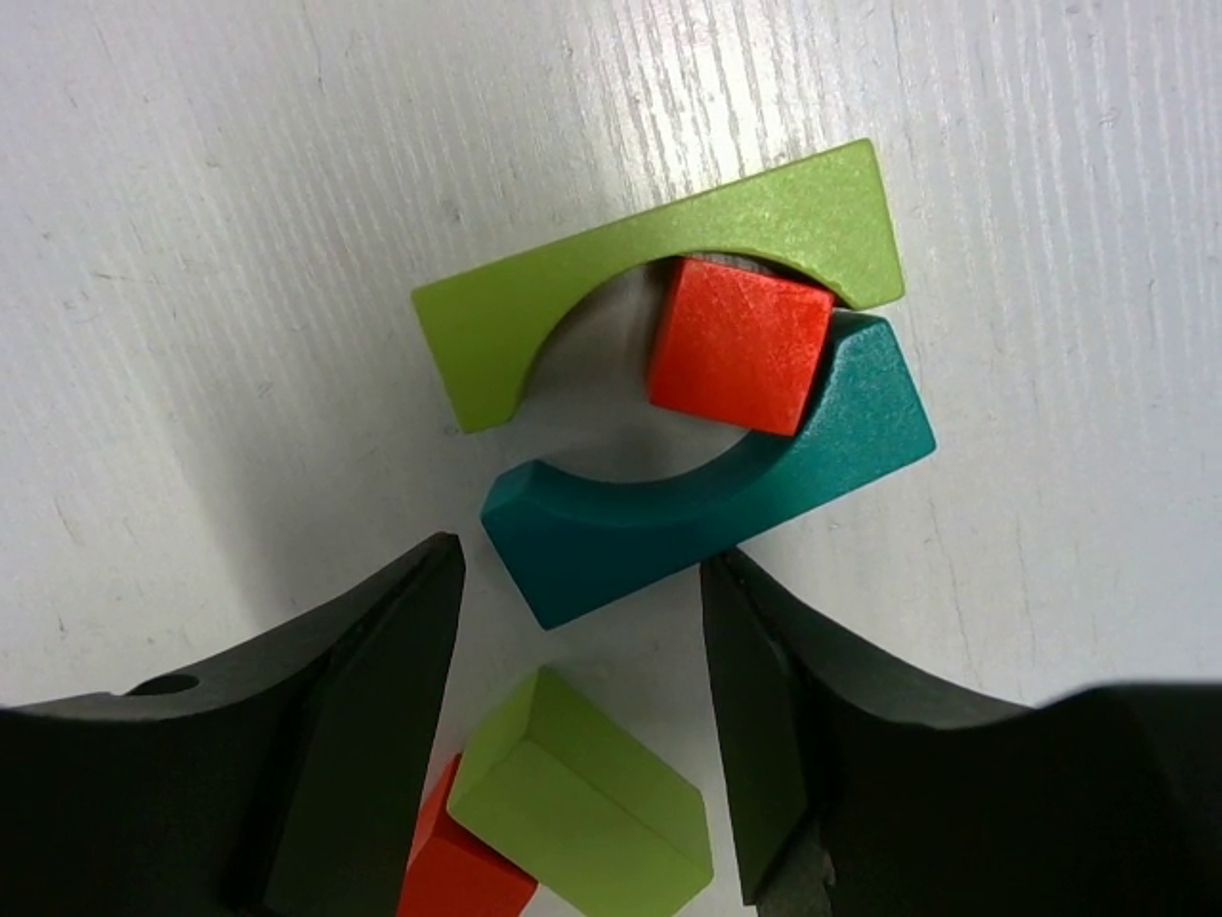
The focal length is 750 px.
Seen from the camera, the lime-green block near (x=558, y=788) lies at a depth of 14 cm.
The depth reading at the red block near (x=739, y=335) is 12 cm.
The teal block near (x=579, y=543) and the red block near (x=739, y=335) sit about 4 cm from each other.
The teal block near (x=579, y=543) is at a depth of 13 cm.
